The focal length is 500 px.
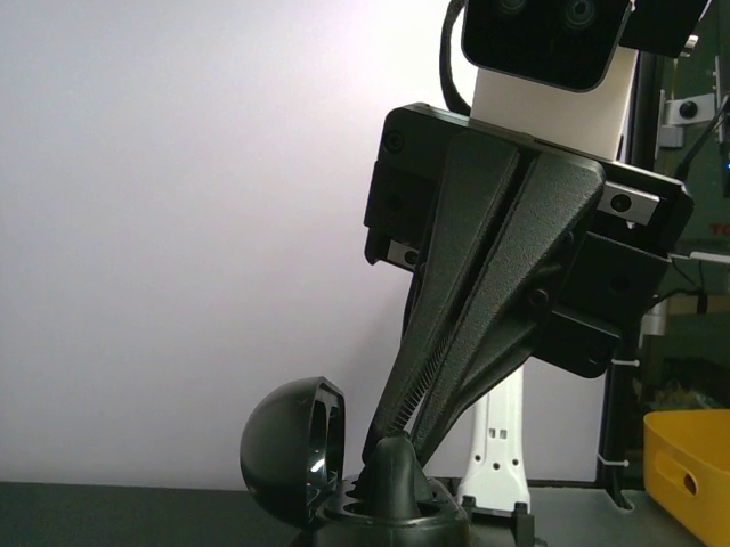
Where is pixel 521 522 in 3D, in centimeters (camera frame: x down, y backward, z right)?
(21.9, -42.5, 13.8)

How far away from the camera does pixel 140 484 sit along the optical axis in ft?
2.582

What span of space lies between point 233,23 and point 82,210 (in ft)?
1.148

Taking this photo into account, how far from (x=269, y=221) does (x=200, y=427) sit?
0.335m

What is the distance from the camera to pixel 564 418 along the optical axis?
758 mm

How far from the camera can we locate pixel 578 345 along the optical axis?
0.534 ft

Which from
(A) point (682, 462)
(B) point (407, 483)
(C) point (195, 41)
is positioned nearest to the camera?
(B) point (407, 483)

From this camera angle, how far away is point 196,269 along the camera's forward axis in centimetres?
74.9

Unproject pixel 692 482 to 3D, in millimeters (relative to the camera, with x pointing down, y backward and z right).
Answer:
(283, -642, 444)

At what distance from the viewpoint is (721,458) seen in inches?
29.78

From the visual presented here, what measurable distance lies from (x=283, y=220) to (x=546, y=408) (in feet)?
1.628

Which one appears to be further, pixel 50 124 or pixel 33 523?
pixel 50 124

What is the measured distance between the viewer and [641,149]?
2.253 ft

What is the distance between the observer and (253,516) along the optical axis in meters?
0.684

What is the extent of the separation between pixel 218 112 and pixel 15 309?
433 mm

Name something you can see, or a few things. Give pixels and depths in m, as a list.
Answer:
- lid (294, 450): 0.084 m

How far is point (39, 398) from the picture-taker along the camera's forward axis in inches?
30.85
